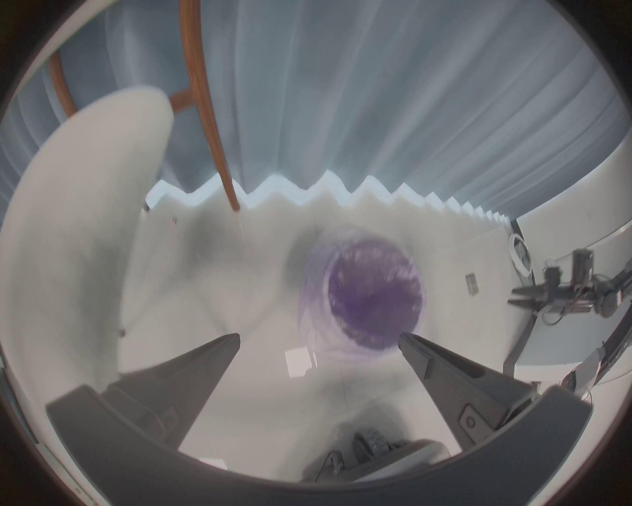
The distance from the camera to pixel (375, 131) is 406 mm.
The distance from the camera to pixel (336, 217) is 627 mm.
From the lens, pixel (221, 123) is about 305 mm away.
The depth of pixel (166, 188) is 487 mm.
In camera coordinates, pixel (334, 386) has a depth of 433 mm.
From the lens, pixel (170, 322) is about 379 mm away.
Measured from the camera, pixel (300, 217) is 579 mm away.
